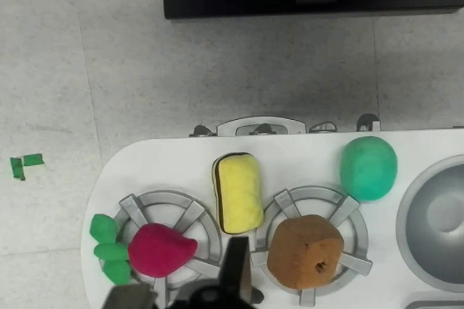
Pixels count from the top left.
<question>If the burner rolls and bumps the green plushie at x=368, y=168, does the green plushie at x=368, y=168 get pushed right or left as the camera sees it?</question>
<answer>right</answer>
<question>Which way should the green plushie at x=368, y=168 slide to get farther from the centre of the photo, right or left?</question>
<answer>right</answer>
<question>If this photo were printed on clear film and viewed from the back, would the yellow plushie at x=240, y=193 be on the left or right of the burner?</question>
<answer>left</answer>
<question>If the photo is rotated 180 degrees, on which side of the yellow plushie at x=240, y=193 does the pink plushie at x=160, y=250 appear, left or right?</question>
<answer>right</answer>
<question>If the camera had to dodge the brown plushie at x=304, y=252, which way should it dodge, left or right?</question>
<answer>left</answer>
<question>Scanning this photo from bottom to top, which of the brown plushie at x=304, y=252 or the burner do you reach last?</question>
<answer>the burner</answer>
